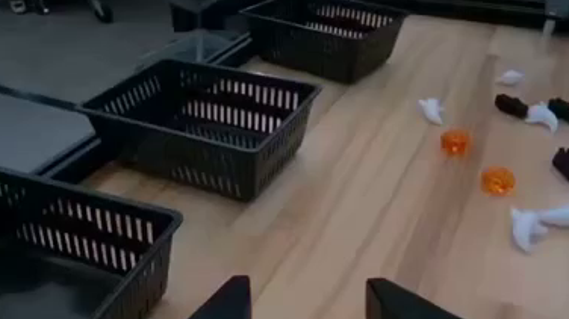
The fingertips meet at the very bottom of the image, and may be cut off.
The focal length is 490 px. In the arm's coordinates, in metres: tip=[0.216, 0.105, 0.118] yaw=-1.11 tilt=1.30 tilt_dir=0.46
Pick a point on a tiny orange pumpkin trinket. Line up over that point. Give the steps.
Tiny orange pumpkin trinket: at (497, 176)
Spot straight below the gripper: below the image
Gap right in the image ~ 0.145 m
Gap up in the image ~ 0.235 m
Image right, in the arm's axes = (cos(yaw), sin(yaw)) = (cos(-1.11), sin(-1.11)) = (0.445, -0.896)
Image up, in the arm's axes = (-sin(yaw), cos(yaw)) = (0.896, 0.445)
Move = gap right * image right + gap up * image up = 0.145 * (0.445, -0.896) + 0.235 * (0.896, 0.445) = (0.275, -0.025) m
New position = tip + move = (0.216, 0.105) + (0.275, -0.025) = (0.491, 0.080) m
Length of the move = sqrt(0.275**2 + (-0.025)**2) = 0.276 m
Lined up before the move (within 0.02 m)? 0.276 >= 0.02, so no
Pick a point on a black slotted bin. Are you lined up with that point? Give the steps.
Black slotted bin: at (5, 272)
Spot straight below the gripper: below the image
Gap right in the image ~ -0.186 m
Gap up in the image ~ 0.147 m
Image right, in the arm's axes = (cos(yaw), sin(yaw)) = (cos(-1.11), sin(-1.11)) = (0.445, -0.896)
Image up, in the arm's axes = (-sin(yaw), cos(yaw)) = (0.896, 0.445)
Move = gap right * image right + gap up * image up = -0.186 * (0.445, -0.896) + 0.147 * (0.896, 0.445) = (0.049, 0.232) m
New position = tip + move = (0.216, 0.105) + (0.049, 0.232) = (0.265, 0.337) m
Length of the move = sqrt(0.049**2 + 0.232**2) = 0.237 m
Lined up (within 0.02 m)? 0.237 >= 0.02, so no
